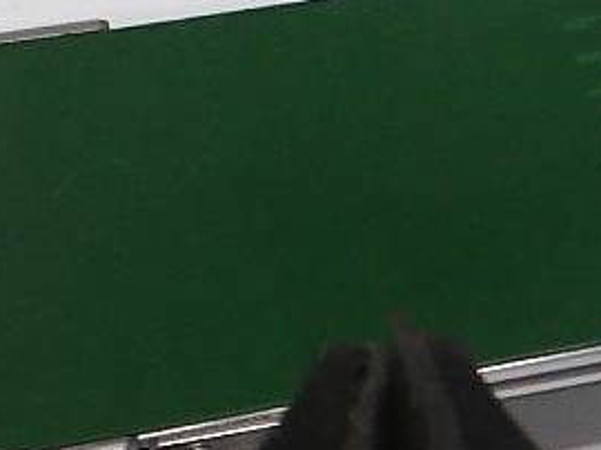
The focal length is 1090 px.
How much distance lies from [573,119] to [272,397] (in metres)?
0.132

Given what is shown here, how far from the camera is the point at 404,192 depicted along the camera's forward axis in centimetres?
33.4

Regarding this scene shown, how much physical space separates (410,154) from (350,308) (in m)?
0.057

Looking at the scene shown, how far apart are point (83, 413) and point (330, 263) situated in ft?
0.261

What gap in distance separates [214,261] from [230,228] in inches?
0.48

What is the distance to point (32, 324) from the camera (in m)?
0.319

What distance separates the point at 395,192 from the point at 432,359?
0.223 meters

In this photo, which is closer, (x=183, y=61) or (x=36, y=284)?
(x=36, y=284)

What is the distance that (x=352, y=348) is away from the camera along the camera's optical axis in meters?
0.117

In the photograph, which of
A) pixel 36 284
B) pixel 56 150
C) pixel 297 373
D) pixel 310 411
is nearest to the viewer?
pixel 310 411

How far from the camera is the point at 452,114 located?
1.145ft

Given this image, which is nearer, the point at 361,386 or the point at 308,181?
the point at 361,386

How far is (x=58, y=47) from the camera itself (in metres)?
0.376

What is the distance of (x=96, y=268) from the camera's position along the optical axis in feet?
1.074

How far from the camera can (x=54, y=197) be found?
1.125ft

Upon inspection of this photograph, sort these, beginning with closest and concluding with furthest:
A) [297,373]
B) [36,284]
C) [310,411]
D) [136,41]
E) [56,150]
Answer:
[310,411]
[297,373]
[36,284]
[56,150]
[136,41]

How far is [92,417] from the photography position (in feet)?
0.991

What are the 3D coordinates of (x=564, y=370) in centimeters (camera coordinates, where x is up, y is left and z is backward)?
(-4.1, -7.5, -30.7)

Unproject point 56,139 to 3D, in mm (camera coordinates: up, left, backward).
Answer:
(28, 78, -355)

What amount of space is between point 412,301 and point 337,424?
0.710ft

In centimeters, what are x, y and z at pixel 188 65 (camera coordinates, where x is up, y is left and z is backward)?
(5.4, 3.8, -36.8)

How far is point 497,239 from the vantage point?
32.3 centimetres

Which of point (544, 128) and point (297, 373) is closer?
point (297, 373)
